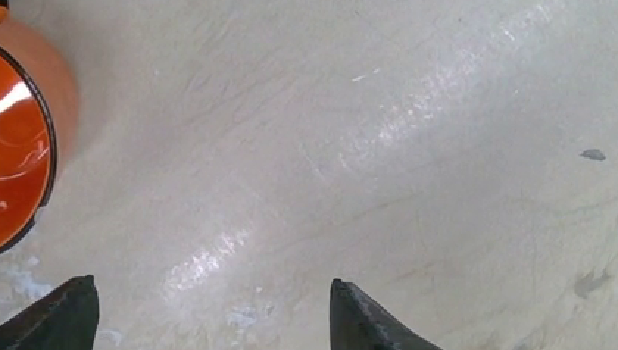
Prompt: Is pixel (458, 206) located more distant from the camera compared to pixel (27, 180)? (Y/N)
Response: Y.

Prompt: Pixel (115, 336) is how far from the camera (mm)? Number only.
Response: 328

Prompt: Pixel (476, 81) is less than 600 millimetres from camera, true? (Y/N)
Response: Y.

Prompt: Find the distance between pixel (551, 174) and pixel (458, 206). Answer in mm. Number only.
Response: 53

